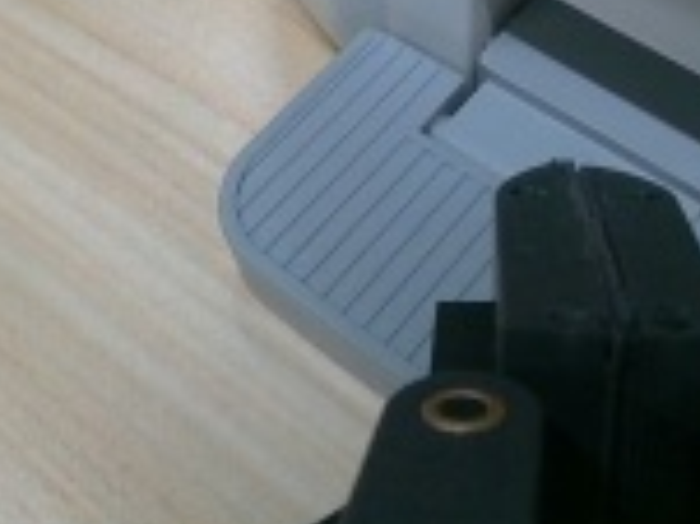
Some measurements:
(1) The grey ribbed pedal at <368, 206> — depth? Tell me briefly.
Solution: The distance from the camera to the grey ribbed pedal at <368, 206> is 123 mm.
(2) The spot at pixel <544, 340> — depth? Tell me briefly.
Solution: The distance from the camera to the spot at pixel <544, 340> is 75 mm.
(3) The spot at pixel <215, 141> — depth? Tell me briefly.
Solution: The distance from the camera to the spot at pixel <215, 141> is 145 mm.
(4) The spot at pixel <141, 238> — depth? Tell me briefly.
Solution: The distance from the camera to the spot at pixel <141, 238> is 136 mm.
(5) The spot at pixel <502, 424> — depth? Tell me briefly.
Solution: The distance from the camera to the spot at pixel <502, 424> is 67 mm.
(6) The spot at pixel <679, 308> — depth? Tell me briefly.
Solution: The distance from the camera to the spot at pixel <679, 308> is 76 mm.
